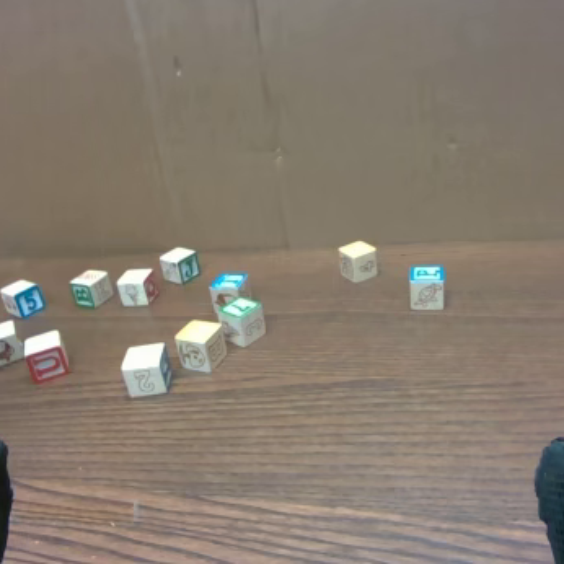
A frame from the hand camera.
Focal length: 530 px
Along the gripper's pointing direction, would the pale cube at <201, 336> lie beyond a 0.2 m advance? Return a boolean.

true

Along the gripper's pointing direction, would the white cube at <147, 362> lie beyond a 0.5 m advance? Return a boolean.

false

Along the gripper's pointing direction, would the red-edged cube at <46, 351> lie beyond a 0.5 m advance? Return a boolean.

false

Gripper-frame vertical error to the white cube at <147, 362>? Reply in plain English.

The up/down offset of the white cube at <147, 362> from the tool axis, in the gripper frame, is 16.8 cm down.

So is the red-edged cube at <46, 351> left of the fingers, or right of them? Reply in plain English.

To bring the tool in line with the red-edged cube at <46, 351>, nudge it left.

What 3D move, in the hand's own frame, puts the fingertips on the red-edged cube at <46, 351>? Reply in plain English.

In the end effector's frame, the offset from the fingertips to the red-edged cube at <46, 351> is 20.8 cm to the left, 18.3 cm down and 31.0 cm forward.

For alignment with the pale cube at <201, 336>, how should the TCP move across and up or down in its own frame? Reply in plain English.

In the gripper frame, pointing the fingers straight at the pale cube at <201, 336> calls for a shift of 7.2 cm to the left and 16.2 cm down.

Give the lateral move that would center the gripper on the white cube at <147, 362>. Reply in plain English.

Measured left/right from the fingertips, the white cube at <147, 362> sits 11.0 cm to the left.

